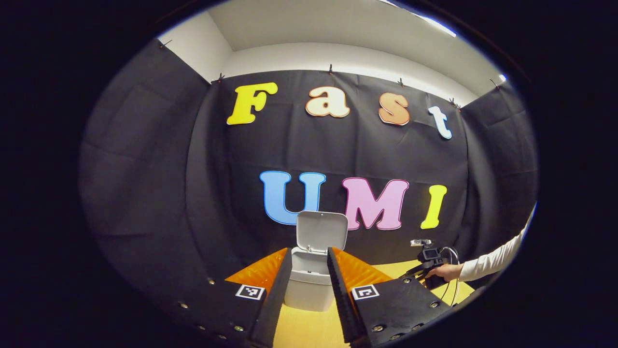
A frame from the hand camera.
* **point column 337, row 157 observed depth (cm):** 74
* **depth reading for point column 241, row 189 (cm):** 77
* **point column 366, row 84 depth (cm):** 73
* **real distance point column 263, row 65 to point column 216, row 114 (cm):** 53
